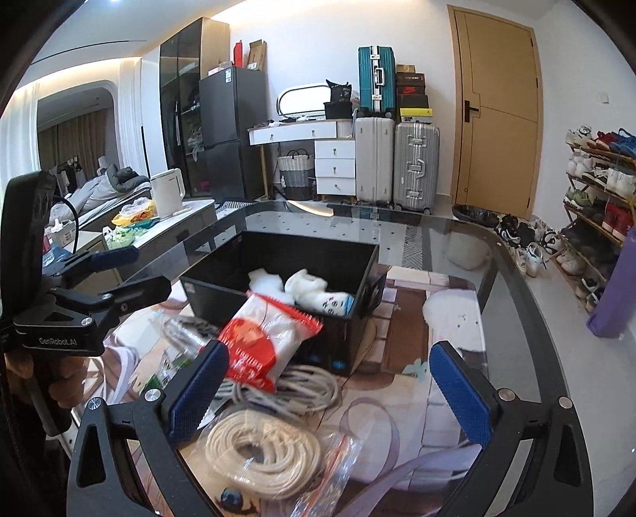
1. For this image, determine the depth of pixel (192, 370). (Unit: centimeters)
7.7
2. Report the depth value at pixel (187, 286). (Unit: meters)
0.209
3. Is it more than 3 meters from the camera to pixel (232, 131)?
No
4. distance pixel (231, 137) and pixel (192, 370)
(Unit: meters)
2.490
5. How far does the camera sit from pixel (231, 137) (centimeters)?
195.0
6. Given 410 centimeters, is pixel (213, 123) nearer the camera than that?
Yes
